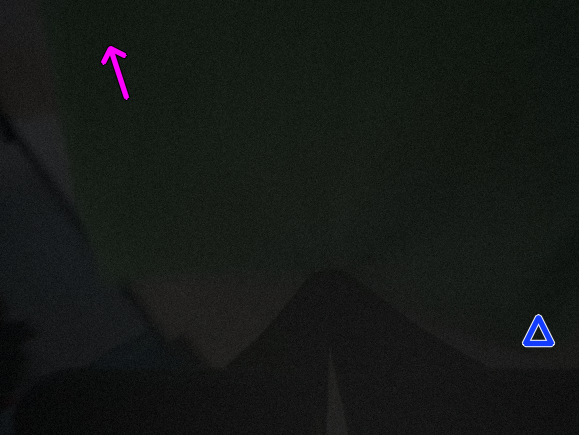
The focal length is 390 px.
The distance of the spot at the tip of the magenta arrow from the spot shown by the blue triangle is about 15 cm.
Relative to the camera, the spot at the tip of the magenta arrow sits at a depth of 13 cm.
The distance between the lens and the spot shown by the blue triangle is 8 cm.
